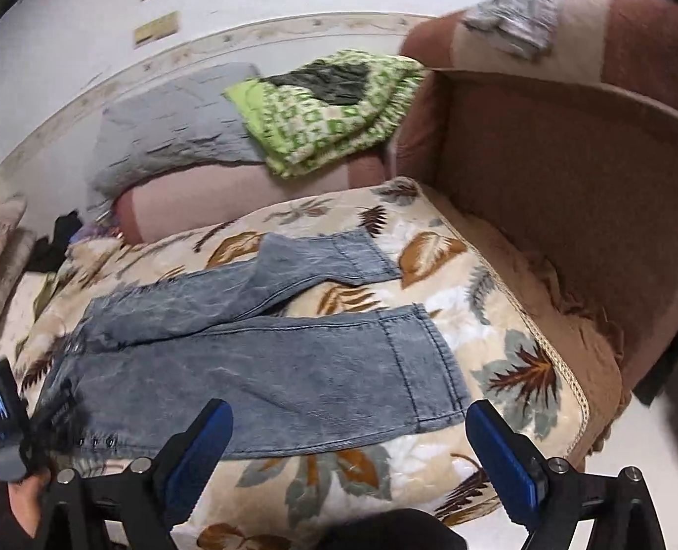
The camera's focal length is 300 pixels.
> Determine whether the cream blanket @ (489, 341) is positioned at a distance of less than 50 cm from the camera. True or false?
true
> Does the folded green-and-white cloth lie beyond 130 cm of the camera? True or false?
false
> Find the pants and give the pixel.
(267, 366)
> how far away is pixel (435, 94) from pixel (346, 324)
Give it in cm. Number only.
68.5
